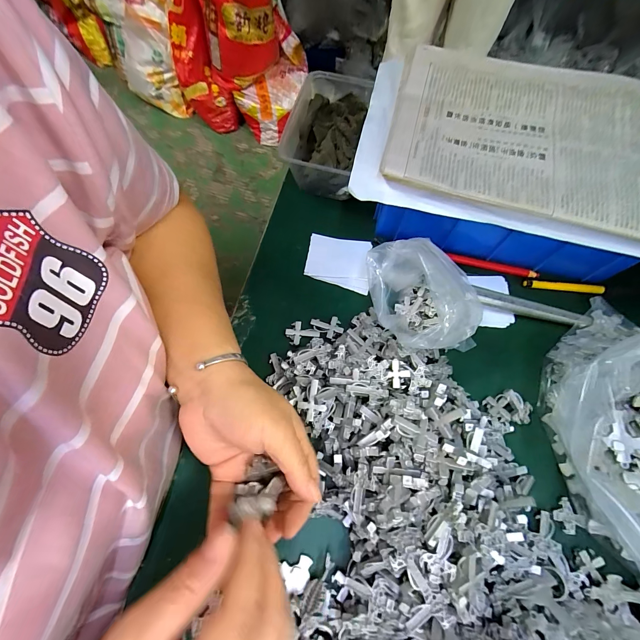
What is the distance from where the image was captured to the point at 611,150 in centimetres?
28.8

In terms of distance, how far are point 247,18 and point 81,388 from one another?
1743mm

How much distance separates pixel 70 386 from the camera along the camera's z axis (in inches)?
6.35

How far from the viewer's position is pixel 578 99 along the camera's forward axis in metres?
0.31

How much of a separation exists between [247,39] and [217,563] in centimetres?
182.8

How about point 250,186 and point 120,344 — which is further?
point 250,186

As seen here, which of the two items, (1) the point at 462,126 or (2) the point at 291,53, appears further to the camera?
(2) the point at 291,53

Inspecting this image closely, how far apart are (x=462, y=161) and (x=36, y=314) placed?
33.6 cm

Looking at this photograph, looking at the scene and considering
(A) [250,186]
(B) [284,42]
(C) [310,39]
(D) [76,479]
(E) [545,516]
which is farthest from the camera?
(C) [310,39]

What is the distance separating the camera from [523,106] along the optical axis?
312 mm

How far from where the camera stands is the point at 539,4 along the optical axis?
1141 millimetres

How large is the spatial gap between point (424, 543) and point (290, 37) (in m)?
2.05

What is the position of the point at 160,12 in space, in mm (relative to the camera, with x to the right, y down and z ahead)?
(-709, -1361, 1368)

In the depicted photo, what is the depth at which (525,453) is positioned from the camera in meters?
0.29

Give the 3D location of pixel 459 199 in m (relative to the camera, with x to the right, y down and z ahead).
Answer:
(0.124, -0.107, 0.277)

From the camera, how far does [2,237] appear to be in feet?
0.44

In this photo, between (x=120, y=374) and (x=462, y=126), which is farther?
(x=462, y=126)

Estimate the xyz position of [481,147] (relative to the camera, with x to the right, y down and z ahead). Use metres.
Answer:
(0.154, -0.164, 0.296)

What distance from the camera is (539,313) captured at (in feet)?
1.08

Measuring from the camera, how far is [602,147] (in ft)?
0.95

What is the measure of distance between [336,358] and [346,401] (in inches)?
1.48

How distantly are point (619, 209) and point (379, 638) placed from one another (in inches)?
15.12

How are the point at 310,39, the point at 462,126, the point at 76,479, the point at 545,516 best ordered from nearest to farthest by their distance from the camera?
the point at 76,479, the point at 545,516, the point at 462,126, the point at 310,39
